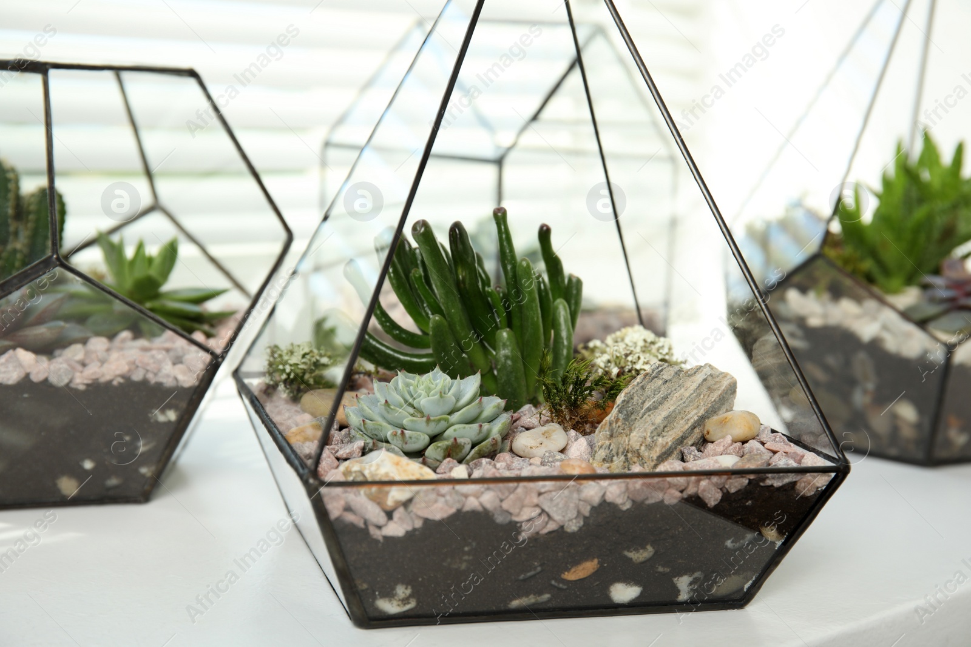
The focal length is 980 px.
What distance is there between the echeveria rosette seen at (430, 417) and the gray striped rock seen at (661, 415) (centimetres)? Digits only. 9
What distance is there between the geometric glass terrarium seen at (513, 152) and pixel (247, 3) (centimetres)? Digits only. 20
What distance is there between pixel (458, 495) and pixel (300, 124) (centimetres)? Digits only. 40
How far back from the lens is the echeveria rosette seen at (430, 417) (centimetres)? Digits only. 35
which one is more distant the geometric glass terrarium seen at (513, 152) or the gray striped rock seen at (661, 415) geometric glass terrarium
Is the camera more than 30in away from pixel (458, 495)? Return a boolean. False
